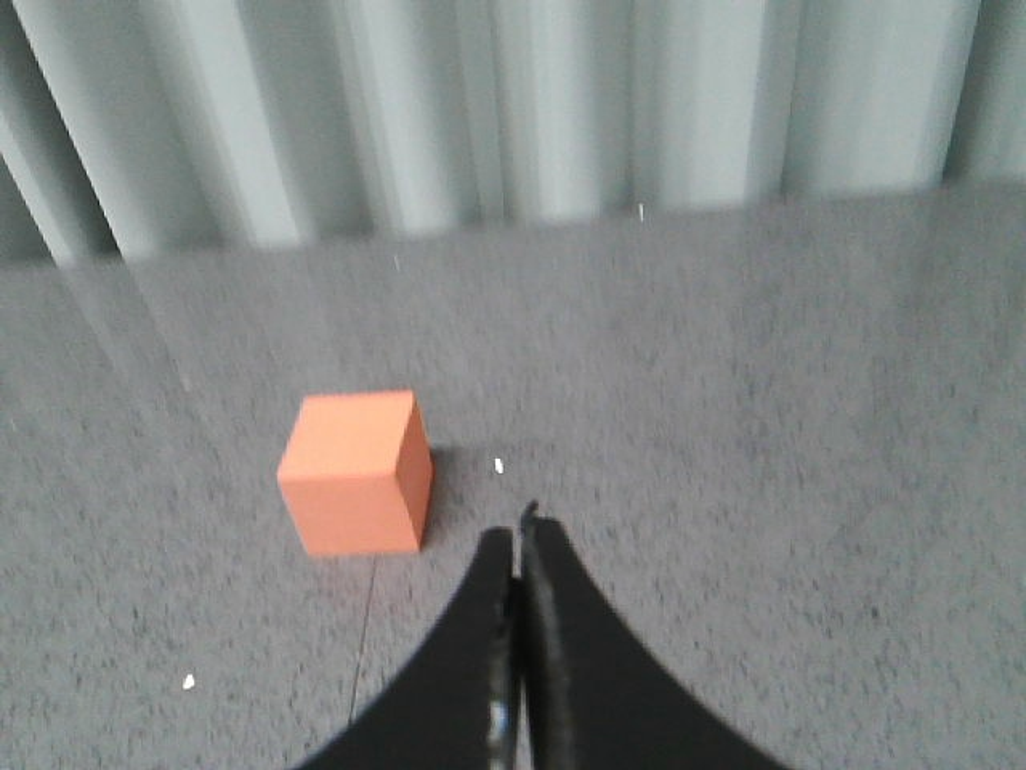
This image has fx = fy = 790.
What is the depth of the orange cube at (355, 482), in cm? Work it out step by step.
Physical size ≈ 8.3 cm
Edges: (351, 394), (359, 551)
Apparent size = √((359 - 351)² + (551 - 394)²) = 157 px
Distance = focal length · physical size / apparent size = 790 · 8.3 / 157 = 41.8 cm
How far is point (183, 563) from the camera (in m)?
0.426
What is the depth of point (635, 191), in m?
0.713
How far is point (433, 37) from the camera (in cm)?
60.5
